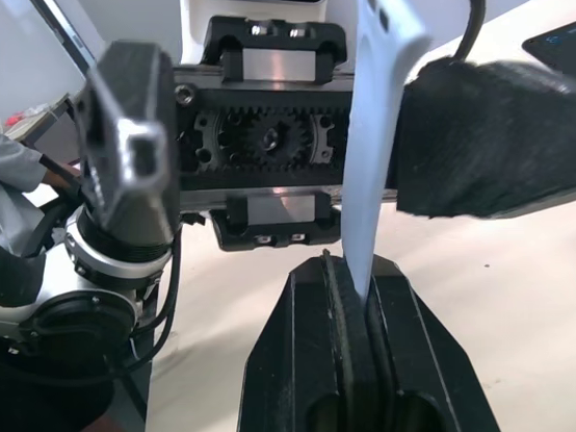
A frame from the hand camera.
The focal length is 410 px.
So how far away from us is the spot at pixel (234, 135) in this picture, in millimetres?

approx. 108 millimetres

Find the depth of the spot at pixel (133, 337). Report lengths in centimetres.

approx. 30.1 centimetres

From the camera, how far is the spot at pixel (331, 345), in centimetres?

approx. 6.2 centimetres

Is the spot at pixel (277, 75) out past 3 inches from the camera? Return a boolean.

true

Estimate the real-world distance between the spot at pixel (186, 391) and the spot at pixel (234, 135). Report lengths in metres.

approx. 0.265 metres

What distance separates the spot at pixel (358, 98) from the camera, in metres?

approx. 0.075 metres

